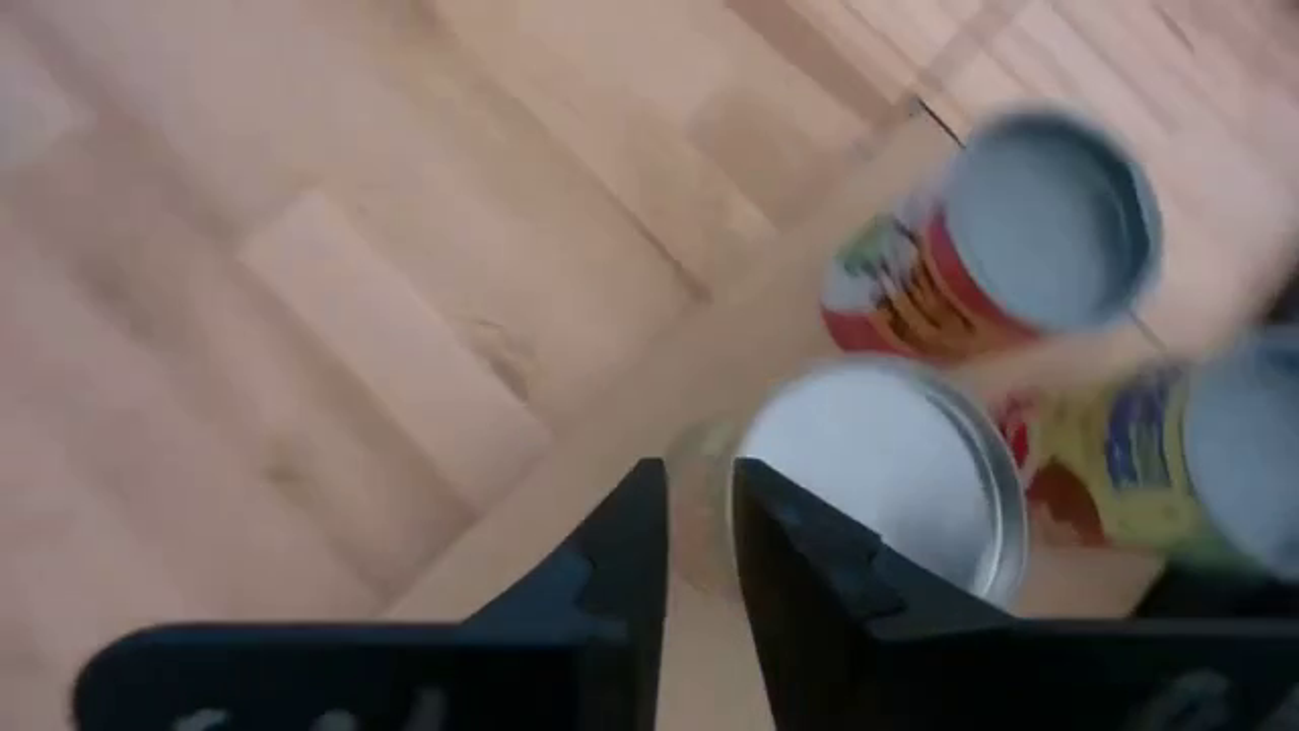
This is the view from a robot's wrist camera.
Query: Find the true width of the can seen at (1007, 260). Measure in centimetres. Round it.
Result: 5 centimetres.
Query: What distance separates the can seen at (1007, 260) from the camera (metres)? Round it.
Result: 0.17 metres.
